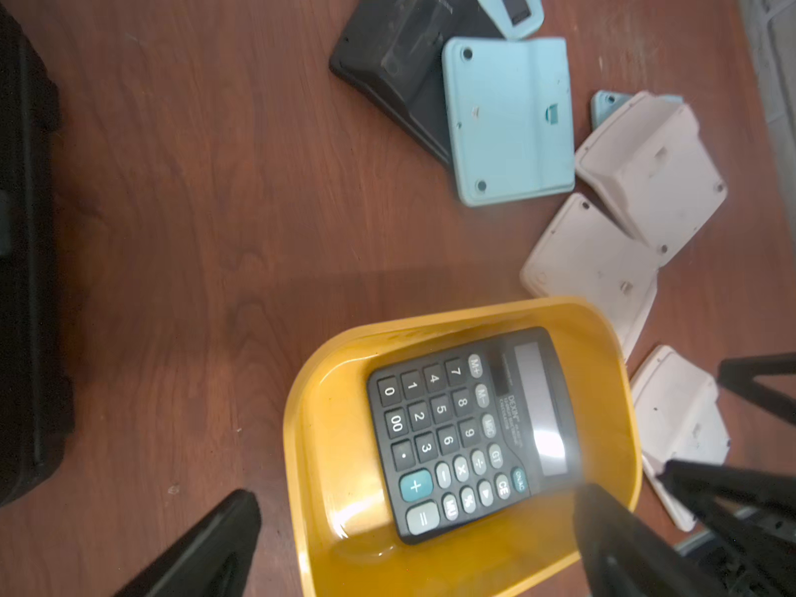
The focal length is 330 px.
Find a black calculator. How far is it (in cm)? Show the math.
Pixel: (471, 407)
Edge pixels: (380, 459), (572, 408)
Apparent size = sqrt((572 - 380)^2 + (459 - 408)^2) = 199 px
Real size ≈ 15.1 cm
Depth = focal length * real size / apparent size = 330 * 15.1 / 199 = 25.0 cm
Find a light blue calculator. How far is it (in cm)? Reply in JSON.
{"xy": [504, 79], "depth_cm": 27.3}
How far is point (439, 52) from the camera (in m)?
0.265
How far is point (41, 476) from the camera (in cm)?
15.8
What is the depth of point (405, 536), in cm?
22.8
